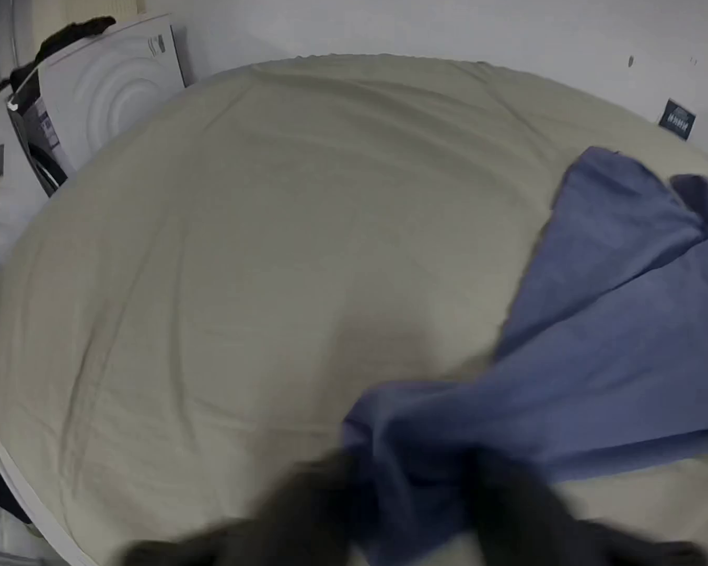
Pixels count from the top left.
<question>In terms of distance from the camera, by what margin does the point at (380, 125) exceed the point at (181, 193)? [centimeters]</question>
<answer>5.9</answer>
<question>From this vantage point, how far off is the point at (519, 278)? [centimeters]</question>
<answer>16.8</answer>
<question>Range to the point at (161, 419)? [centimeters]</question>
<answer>12.9</answer>
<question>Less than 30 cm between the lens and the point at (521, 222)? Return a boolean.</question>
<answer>true</answer>
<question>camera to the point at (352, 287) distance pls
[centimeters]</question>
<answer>16.7</answer>
